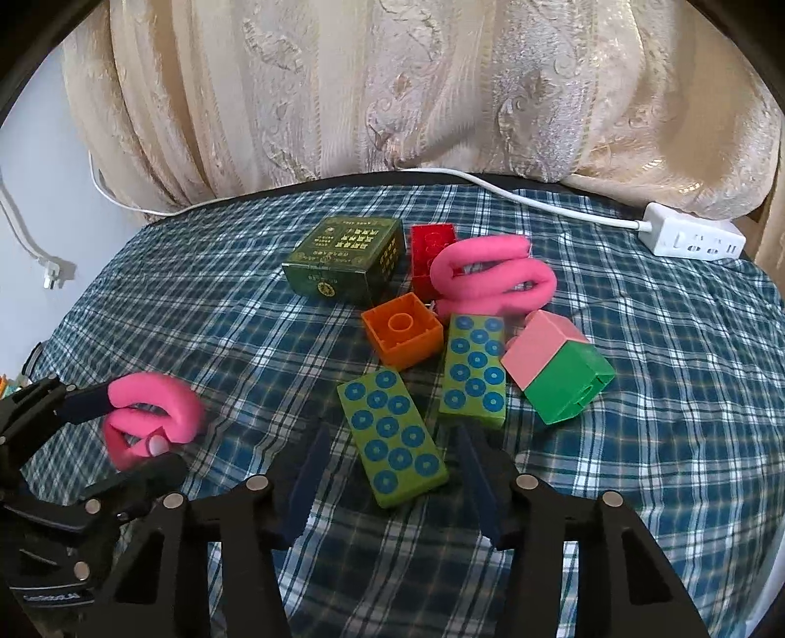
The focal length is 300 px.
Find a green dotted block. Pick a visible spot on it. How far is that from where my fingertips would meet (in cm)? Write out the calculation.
Where the fingertips would meet: at (397, 428), depth: about 12.9 cm
Green dotted block: at (392, 442), depth: about 11.9 cm
Ahead = object depth - fingertip depth = 11.9 - 12.9 = -1.0 cm
Right of the fingertips: about -0.2 cm
Down from the fingertips: about 0.3 cm
Total distance = sqrt(ahead^2 + right^2 + down^2) = sqrt((-1.0)^2 + (-0.2)^2 + 0.3^2) = 1.1 cm
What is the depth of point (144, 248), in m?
0.394
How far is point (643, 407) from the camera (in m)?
0.119
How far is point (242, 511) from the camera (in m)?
0.063
